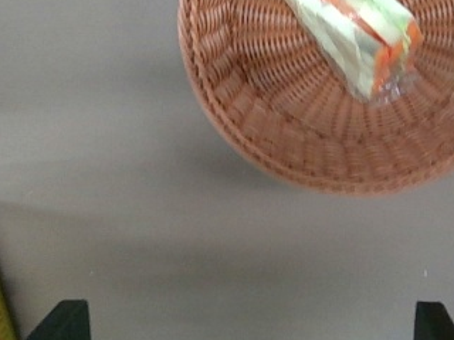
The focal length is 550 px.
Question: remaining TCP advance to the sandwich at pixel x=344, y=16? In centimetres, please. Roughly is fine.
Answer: about 24 centimetres

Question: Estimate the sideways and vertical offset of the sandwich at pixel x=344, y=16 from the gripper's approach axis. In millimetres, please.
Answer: right by 46 millimetres / up by 96 millimetres

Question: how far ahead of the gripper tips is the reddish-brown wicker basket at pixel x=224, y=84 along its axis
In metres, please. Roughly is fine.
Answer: about 0.32 metres

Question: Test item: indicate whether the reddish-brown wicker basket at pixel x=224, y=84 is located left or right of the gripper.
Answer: left

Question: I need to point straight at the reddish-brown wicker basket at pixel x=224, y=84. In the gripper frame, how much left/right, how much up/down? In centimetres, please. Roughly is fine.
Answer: left by 5 centimetres / up by 4 centimetres

